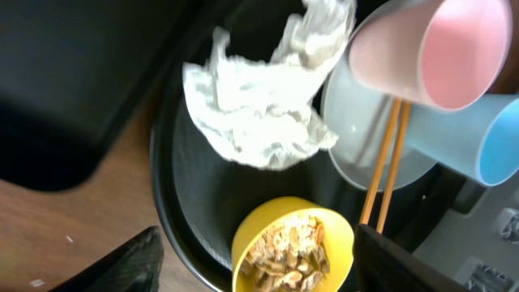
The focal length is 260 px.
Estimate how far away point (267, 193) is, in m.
0.254
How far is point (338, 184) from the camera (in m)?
0.283
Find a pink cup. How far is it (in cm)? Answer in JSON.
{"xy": [439, 73], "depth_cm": 19.3}
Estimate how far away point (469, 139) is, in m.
0.212
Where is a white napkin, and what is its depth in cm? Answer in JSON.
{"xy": [258, 122], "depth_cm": 20.7}
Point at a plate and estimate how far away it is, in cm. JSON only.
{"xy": [355, 105], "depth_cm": 25.6}
